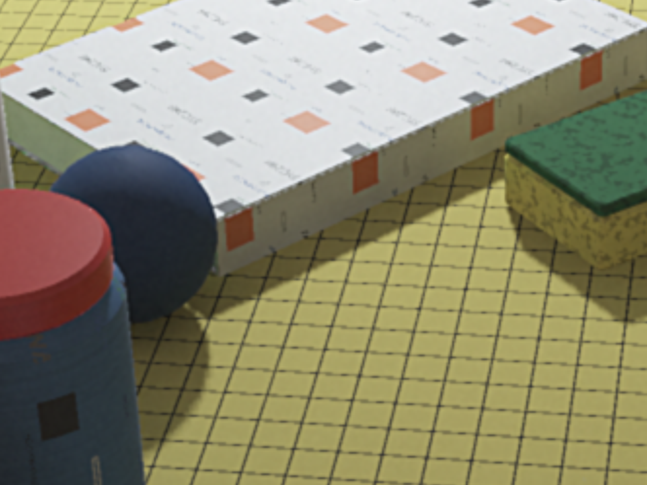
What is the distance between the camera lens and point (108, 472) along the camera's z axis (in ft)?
2.463

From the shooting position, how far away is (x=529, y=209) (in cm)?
95.4

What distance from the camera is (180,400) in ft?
2.832

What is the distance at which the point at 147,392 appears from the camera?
0.868 meters

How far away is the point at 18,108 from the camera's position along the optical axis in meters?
1.017

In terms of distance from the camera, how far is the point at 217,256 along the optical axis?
3.047 ft

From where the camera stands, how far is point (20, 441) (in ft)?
2.388
